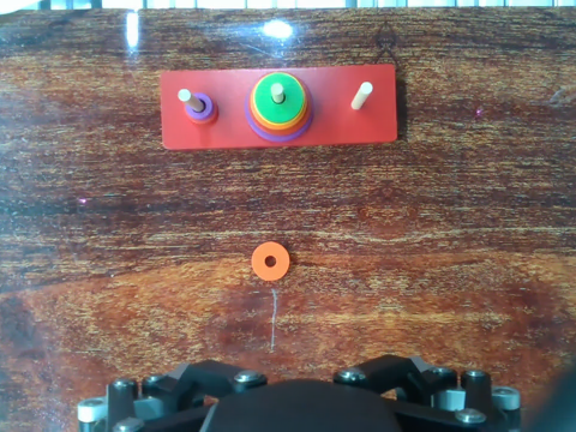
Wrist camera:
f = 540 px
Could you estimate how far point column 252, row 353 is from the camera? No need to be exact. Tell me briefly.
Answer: Point column 252, row 353 is at a depth of 42 cm.
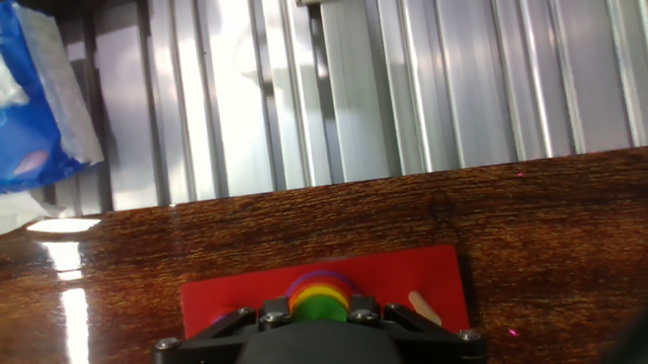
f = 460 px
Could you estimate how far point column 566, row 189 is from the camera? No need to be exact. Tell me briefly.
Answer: Point column 566, row 189 is at a depth of 30 cm.
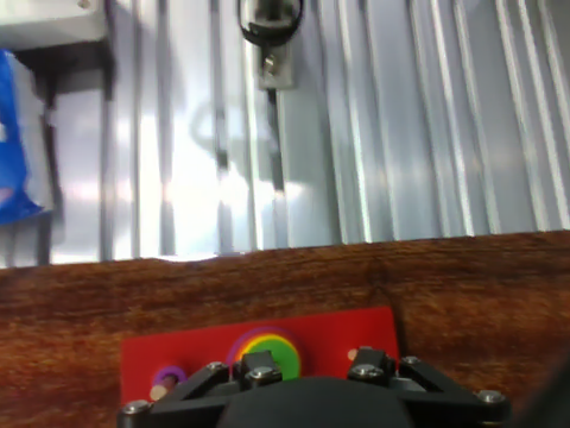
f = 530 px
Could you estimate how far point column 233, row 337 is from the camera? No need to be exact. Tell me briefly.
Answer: Point column 233, row 337 is at a depth of 35 cm.
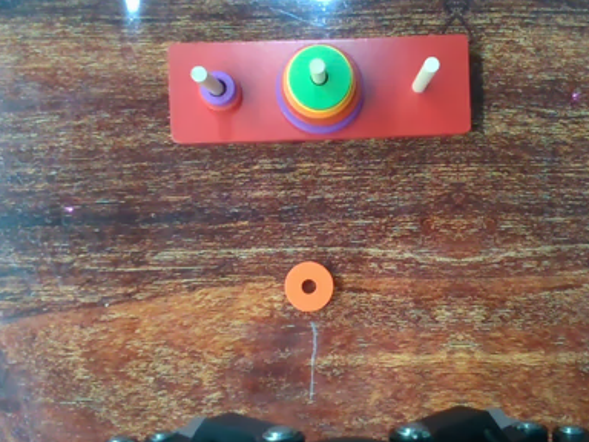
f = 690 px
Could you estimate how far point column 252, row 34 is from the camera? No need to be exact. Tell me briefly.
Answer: Point column 252, row 34 is at a depth of 42 cm.
